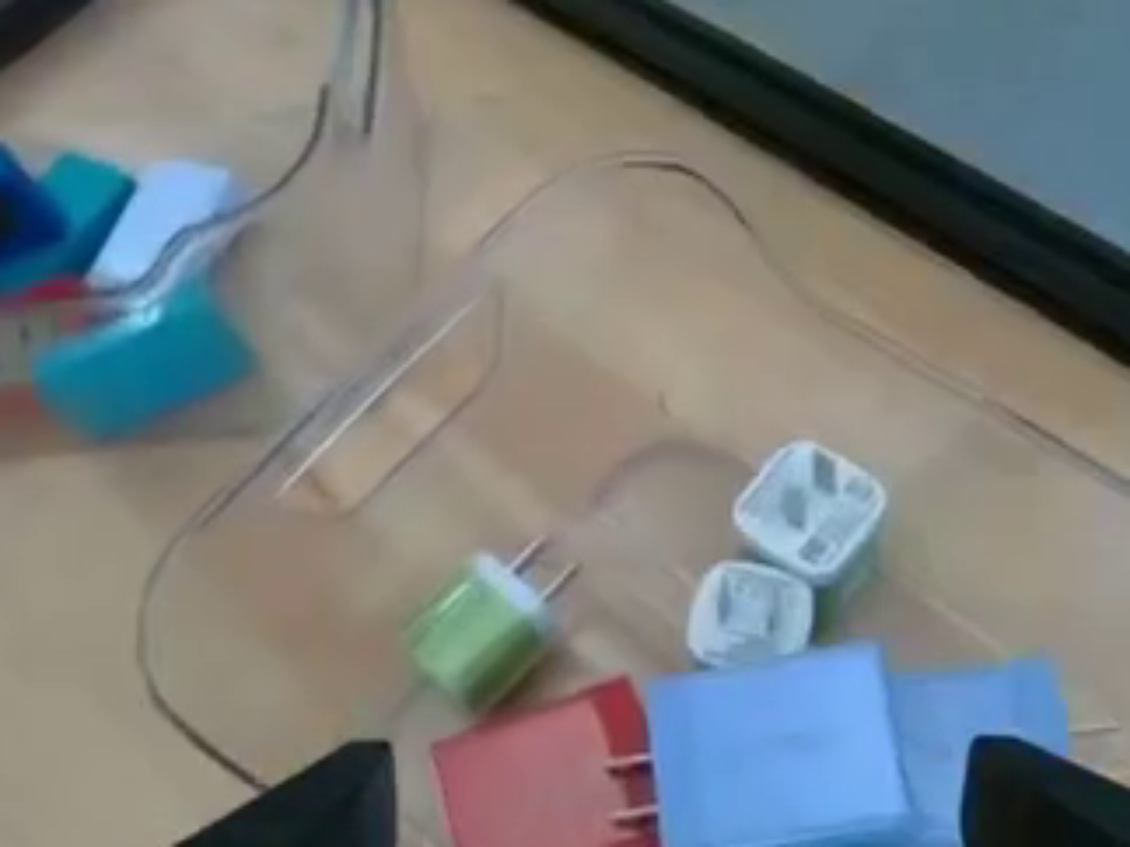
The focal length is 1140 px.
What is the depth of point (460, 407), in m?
0.372
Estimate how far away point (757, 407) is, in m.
0.354
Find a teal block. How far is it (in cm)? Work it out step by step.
Pixel: (166, 355)
Opposite edges: (49, 411), (230, 321)
Size in pixels = √((230 − 49)² + (411 − 321)²) = 202 px
True size ≈ 6.9 cm
Depth = focal length × true size / size in pixels = 1140 × 6.9 / 202 = 38.9 cm
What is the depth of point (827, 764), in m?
0.251
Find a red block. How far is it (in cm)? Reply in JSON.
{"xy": [533, 792], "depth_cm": 29.0}
